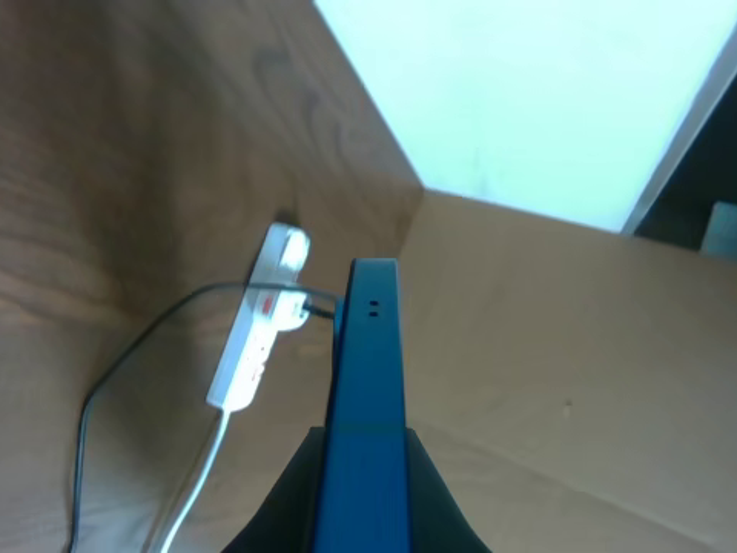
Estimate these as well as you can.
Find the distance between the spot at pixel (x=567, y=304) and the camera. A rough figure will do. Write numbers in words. Eighty-one centimetres.
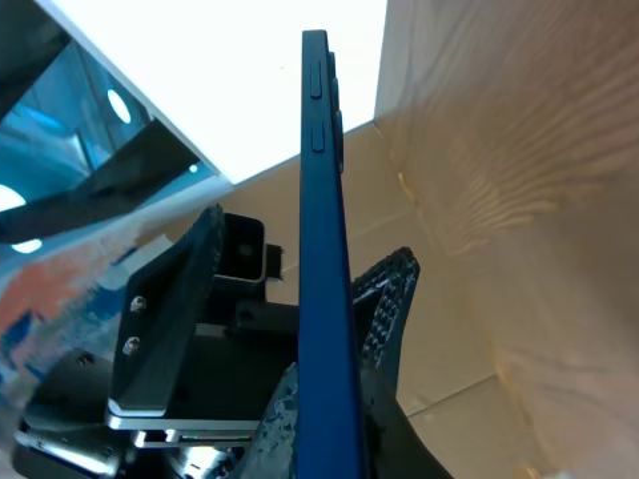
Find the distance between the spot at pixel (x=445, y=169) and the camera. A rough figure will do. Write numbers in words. Sixty-seven centimetres.
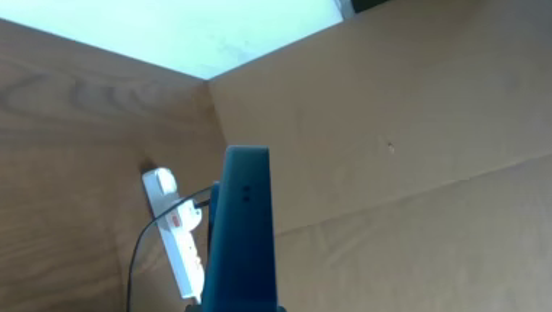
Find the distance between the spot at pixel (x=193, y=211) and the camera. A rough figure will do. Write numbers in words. Seventy-two centimetres.
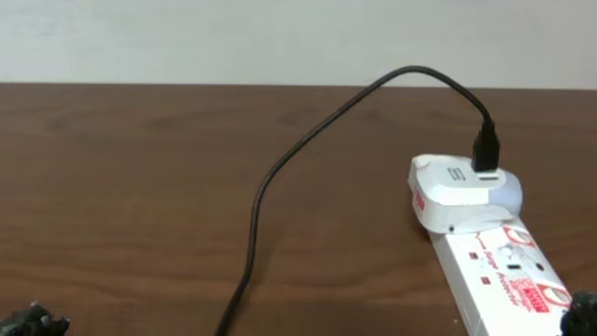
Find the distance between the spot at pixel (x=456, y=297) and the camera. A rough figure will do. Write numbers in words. Thirty-two centimetres.
